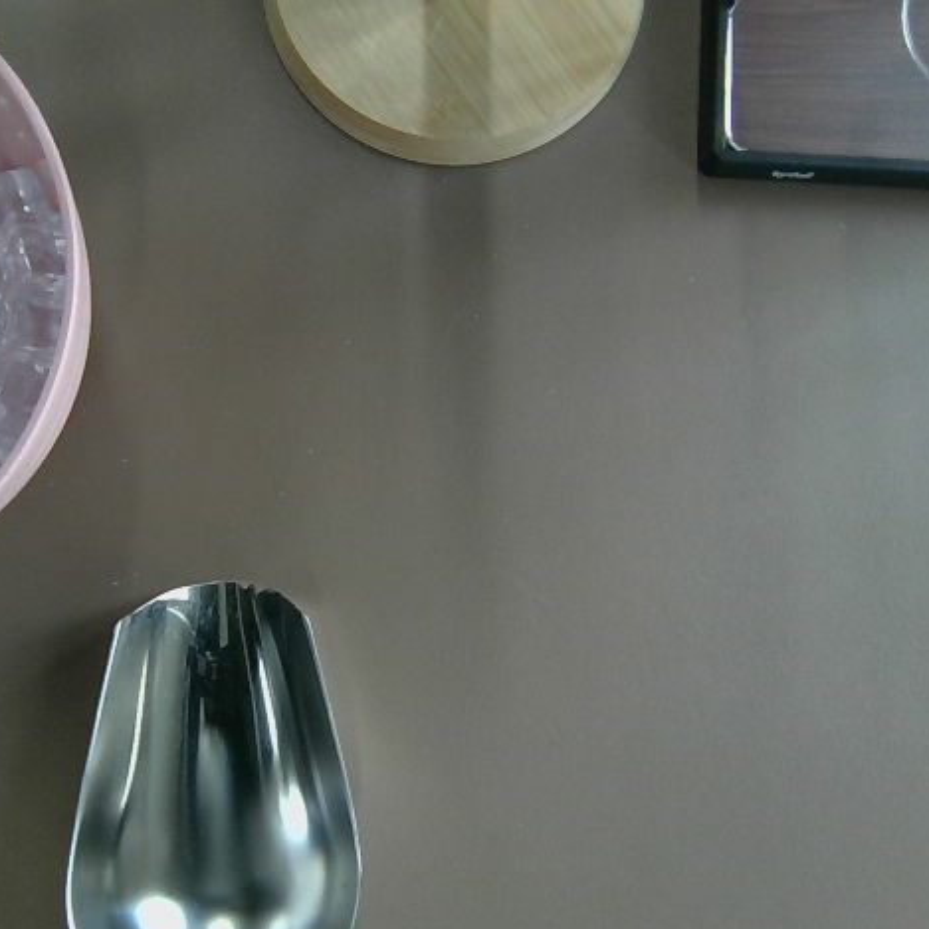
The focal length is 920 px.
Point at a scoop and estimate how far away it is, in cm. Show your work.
Pixel: (214, 840)
Opposite edges: (86, 766), (343, 766)
Apparent size = 343 − 86 = 257 px
Physical size ≈ 8.8 cm
Distance from the camera = focal length × physical size ÷ apparent size = 920 × 8.8 ÷ 257 = 31.5 cm
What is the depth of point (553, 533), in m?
0.352
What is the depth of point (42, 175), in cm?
28.9
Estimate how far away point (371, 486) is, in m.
0.353
